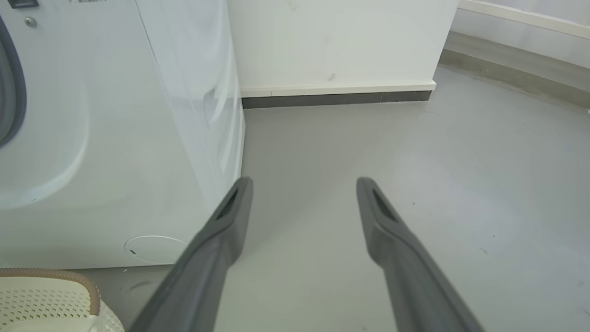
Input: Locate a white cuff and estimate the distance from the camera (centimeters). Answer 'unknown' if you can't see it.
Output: unknown
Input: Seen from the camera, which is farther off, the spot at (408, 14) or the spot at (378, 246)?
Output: The spot at (408, 14)
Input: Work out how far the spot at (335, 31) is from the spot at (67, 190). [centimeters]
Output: Approximately 75.9 centimetres
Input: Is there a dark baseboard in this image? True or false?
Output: True
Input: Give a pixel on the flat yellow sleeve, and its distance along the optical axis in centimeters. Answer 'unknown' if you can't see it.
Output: unknown
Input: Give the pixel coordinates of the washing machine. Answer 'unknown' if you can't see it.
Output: (119, 113)
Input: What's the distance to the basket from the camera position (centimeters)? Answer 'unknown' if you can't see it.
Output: Approximately 34.4 centimetres
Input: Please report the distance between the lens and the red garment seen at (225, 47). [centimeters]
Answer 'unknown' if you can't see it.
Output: unknown
